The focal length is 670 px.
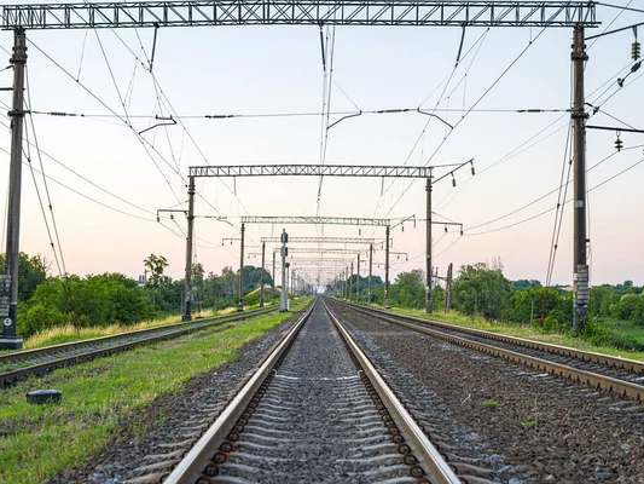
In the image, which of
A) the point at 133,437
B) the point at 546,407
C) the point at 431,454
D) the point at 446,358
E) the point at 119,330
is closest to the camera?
the point at 431,454

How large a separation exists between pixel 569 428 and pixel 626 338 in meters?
16.7

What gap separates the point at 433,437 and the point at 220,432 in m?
2.17

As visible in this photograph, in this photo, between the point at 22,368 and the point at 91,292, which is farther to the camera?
the point at 91,292

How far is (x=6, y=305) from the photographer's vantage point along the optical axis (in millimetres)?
19538

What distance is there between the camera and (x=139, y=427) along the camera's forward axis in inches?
310

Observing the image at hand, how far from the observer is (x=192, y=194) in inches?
1723

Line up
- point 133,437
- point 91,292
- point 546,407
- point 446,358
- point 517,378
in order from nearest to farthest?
point 133,437, point 546,407, point 517,378, point 446,358, point 91,292

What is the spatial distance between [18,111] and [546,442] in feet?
60.5

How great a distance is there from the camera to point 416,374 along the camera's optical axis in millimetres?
13751

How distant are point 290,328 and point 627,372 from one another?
1999 centimetres

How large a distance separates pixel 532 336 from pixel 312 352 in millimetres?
9104

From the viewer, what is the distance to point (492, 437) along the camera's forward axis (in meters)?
7.46

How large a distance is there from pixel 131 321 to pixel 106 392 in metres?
69.7

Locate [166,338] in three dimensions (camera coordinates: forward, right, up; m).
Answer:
(26.18, -6.05, -3.73)

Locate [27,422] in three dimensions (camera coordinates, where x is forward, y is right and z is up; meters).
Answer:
(8.36, -3.65, -2.24)

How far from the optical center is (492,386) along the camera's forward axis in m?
11.8

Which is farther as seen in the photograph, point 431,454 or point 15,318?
point 15,318

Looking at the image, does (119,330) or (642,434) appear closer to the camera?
(642,434)

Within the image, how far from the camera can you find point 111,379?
12.8 metres

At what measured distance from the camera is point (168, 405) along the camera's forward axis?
377 inches

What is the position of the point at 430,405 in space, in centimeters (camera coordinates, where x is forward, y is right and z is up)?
(970, 156, -235)

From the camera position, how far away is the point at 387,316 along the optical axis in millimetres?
48566
